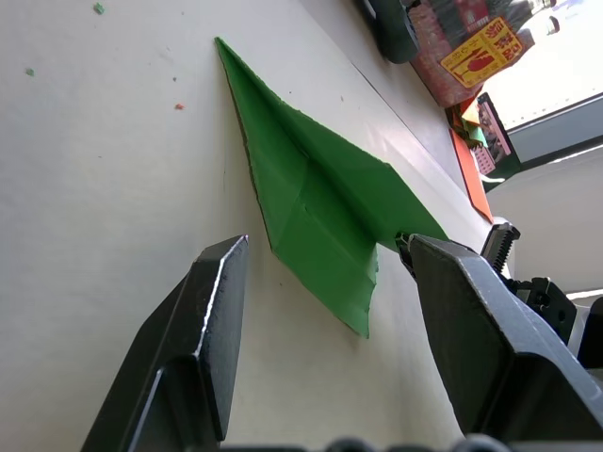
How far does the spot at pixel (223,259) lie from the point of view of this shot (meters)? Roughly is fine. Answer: 0.08 m, roughly.
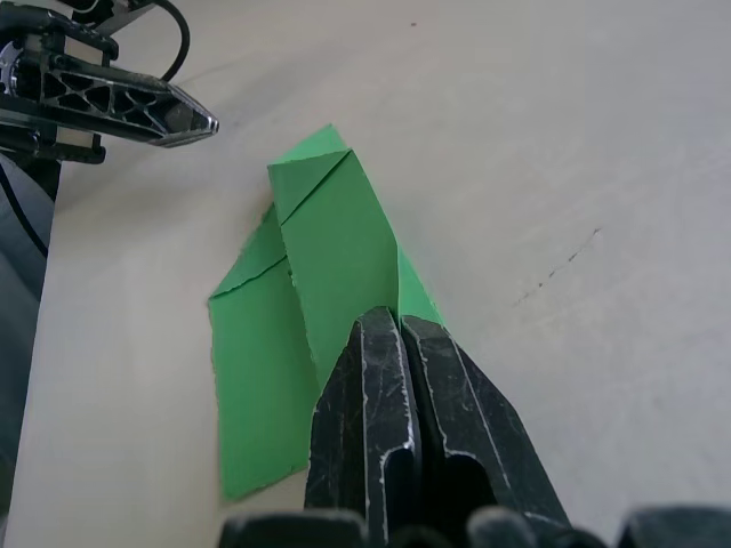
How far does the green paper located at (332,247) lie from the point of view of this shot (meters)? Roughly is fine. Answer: 0.14 m, roughly.
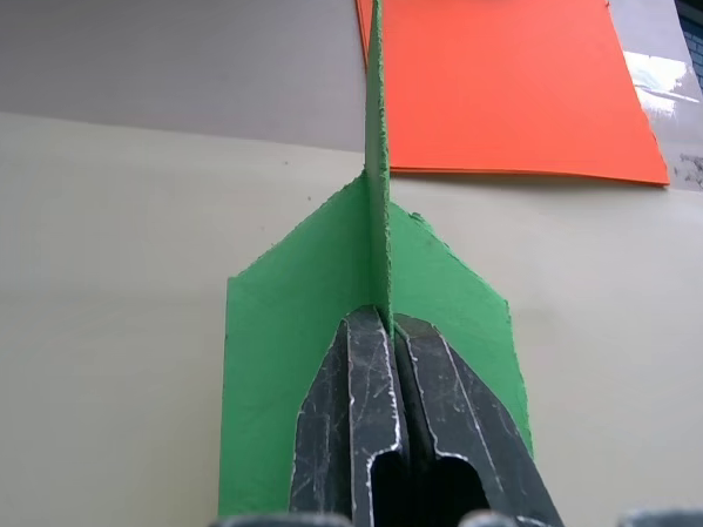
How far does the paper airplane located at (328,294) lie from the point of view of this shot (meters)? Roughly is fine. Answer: 0.12 m, roughly.
